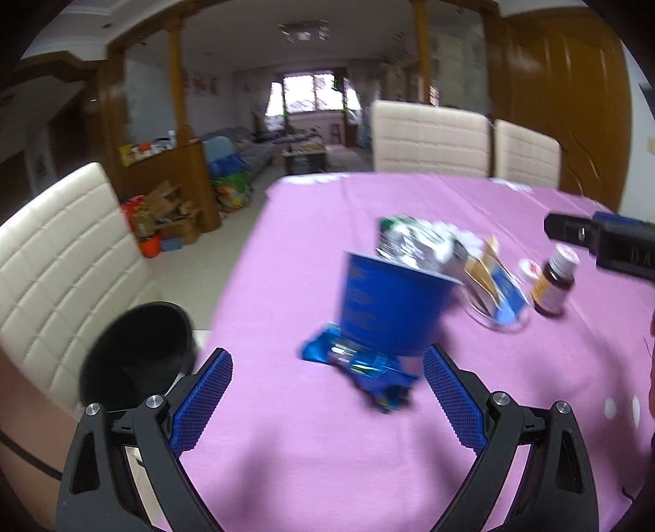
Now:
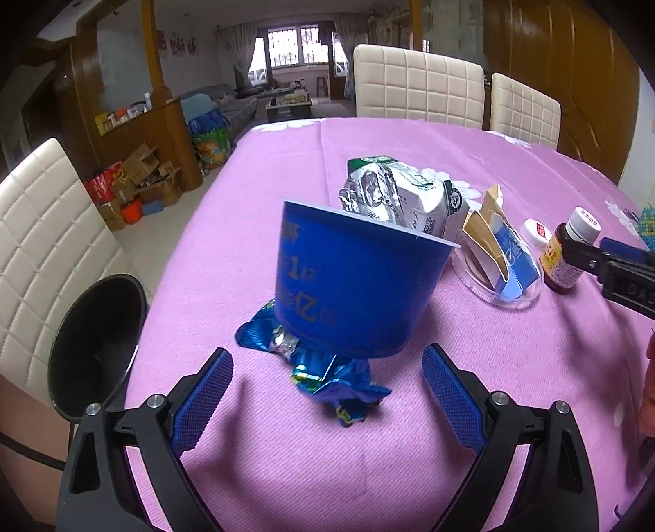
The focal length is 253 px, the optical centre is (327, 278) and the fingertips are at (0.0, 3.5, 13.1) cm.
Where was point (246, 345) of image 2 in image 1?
[306, 358]
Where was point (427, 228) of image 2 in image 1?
[440, 271]
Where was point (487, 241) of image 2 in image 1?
[485, 280]
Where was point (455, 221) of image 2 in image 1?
[460, 266]
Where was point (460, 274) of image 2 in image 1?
[464, 306]
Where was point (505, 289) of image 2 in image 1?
[500, 316]
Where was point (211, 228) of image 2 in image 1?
[261, 269]
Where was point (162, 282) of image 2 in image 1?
[219, 310]
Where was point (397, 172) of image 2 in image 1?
[417, 230]
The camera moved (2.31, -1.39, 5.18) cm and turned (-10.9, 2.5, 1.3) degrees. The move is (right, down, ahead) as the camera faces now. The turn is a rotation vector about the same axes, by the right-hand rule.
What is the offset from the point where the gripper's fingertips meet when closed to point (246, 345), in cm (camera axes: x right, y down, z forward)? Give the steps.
Same point in image 1: (306, 358)
Lens distortion: too large to triangulate
Depth by eye ≈ 13.8 cm
Right of the camera ≈ -4.8 cm
Down from the camera ≈ 3.9 cm
From the fingertips = (right, down, depth) - fingertips = (-4.8, 3.9, 13.8) - (0.0, 3.5, 13.1) = (-4.8, 0.4, 0.7) cm
If I closed now, would that point be between the fingertips? maybe
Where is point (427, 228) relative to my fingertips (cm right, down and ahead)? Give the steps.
Same point in image 1: (440, 271)
Lens distortion: small
Without the rotation = (440, 271) rotated by (10.9, -2.5, -1.3) degrees = (429, 220)
Parallax in y = 220 - 228 = -8 px, too small to triangulate
Depth by eye ≈ 13.6 cm
Right of the camera ≈ 5.8 cm
Down from the camera ≈ -2.9 cm
From the fingertips = (right, down, depth) - fingertips = (5.8, -2.9, 13.6) - (0.0, 3.5, 13.1) = (5.8, -6.4, 0.5) cm
If I closed now, would that point be between the fingertips? no
